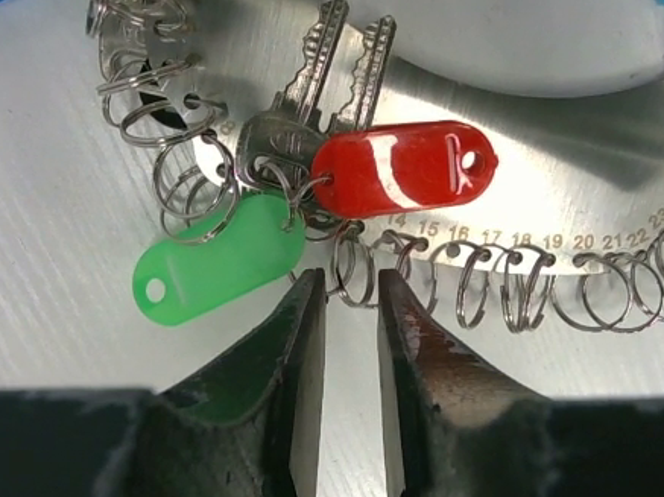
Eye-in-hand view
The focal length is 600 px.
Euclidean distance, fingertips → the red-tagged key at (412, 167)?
about 33 mm

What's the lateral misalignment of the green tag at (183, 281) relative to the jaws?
43 mm left

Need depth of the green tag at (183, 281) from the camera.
about 152 mm

